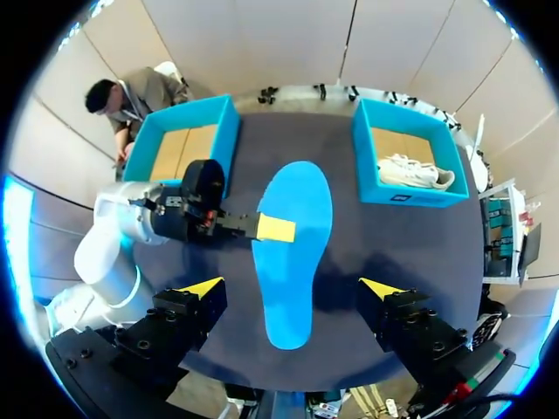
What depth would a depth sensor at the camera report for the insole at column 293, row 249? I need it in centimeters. approx. 19.9 centimeters
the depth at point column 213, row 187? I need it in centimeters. approx. 22.6 centimeters
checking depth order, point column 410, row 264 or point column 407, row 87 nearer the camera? point column 410, row 264
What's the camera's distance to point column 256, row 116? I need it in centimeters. approx. 60.1 centimeters
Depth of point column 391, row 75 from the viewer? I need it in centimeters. approx. 122.9 centimeters
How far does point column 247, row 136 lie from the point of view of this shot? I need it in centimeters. approx. 58.2 centimeters
